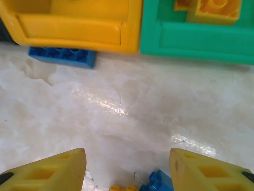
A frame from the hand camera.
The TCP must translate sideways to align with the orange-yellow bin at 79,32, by 0.042 m left.
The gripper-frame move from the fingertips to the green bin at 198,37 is 0.057 m right, 0.061 m up and 0.062 m forward.
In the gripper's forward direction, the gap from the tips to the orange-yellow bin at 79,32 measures 0.079 m.
